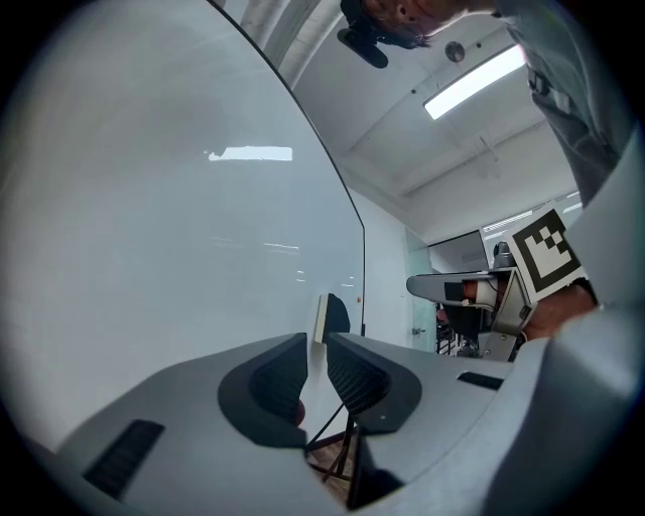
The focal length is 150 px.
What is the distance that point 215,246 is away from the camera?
0.495 feet

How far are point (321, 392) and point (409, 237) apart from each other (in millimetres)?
2281

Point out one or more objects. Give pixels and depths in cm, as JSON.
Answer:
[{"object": "eraser", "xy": [324, 316], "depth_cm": 33.4}]

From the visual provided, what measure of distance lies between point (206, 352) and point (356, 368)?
15.8 centimetres

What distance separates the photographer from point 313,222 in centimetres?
36.5

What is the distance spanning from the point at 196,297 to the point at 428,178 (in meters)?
3.203

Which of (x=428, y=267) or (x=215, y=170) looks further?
(x=428, y=267)

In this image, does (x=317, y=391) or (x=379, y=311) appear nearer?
(x=317, y=391)

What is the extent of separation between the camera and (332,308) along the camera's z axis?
34.7 cm

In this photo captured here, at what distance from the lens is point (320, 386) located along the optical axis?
33.0 centimetres

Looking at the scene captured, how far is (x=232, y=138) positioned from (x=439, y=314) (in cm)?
39.2

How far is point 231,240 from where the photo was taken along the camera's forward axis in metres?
0.170

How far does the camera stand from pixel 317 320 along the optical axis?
34.0cm

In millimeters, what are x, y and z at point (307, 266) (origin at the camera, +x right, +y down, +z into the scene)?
(-31, 18, 326)

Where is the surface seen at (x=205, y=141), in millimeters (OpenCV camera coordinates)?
(-141, -141, 129)

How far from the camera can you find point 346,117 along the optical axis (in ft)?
4.627

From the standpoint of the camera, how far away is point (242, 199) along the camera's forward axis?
18.5cm

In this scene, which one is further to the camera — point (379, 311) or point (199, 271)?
point (379, 311)
